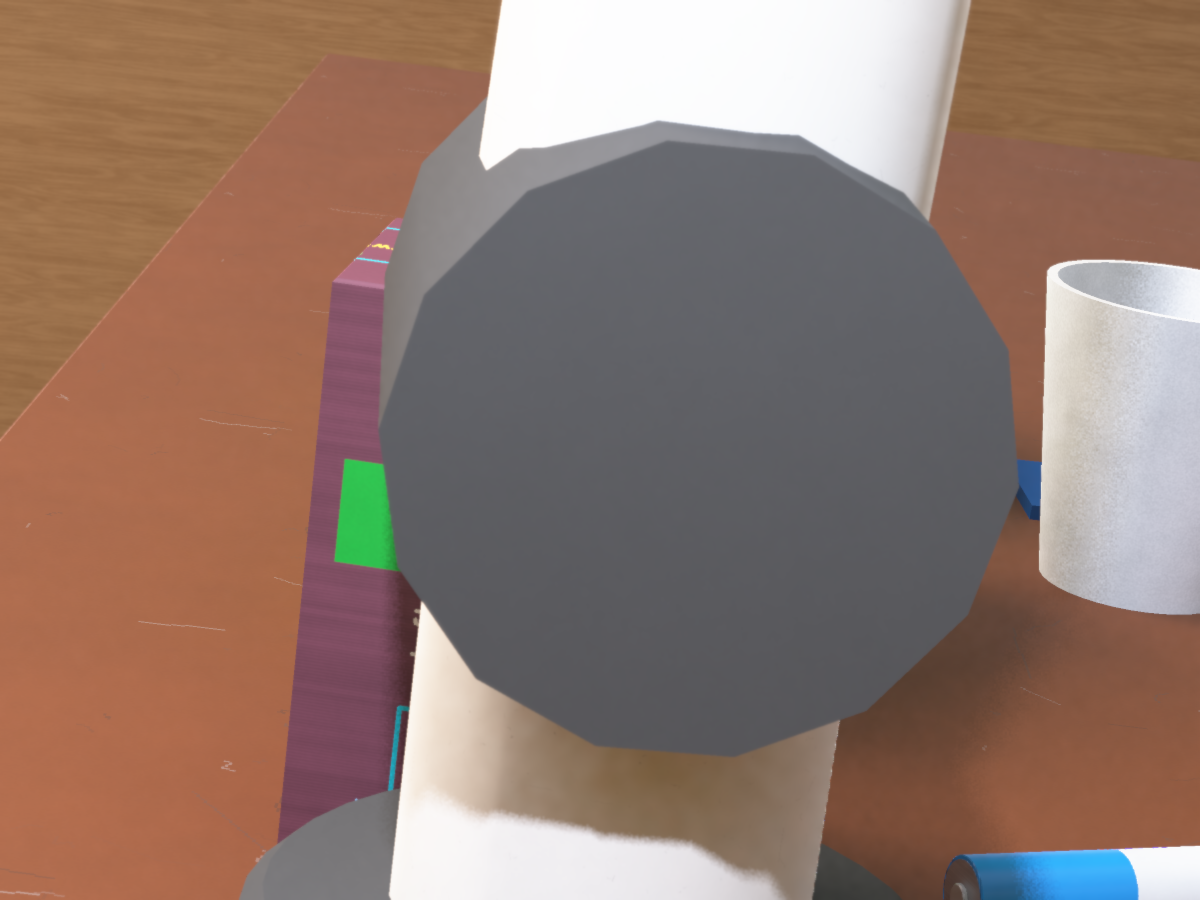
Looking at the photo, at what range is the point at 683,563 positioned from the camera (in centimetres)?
44.5

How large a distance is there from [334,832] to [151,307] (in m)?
0.541

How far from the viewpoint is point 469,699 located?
48.1 centimetres

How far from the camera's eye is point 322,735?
598mm

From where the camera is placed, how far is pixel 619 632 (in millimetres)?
447

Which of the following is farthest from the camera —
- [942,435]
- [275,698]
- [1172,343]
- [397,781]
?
[1172,343]

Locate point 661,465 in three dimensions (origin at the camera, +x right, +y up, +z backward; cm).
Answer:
(0.9, -0.2, -44.0)

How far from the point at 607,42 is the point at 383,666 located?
0.617 feet

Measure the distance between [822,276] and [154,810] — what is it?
25.3 centimetres

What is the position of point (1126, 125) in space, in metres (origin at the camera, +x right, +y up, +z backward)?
(0.653, 0.403, -3.563)

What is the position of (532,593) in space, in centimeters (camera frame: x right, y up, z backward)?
(-1.0, -2.2, -44.5)

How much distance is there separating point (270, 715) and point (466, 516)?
10.08 inches

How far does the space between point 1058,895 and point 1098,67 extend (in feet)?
9.943

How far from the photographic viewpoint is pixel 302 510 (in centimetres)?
84.1

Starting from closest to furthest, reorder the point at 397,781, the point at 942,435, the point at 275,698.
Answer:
the point at 942,435 < the point at 397,781 < the point at 275,698

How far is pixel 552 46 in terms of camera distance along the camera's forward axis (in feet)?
1.483

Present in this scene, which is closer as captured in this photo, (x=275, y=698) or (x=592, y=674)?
(x=592, y=674)

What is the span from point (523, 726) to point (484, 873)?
0.028 meters

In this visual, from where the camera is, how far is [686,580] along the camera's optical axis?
446 millimetres

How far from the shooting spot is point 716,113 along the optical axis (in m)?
0.442

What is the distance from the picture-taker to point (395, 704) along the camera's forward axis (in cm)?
59.4

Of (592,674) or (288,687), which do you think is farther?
(288,687)

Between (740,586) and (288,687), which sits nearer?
(740,586)
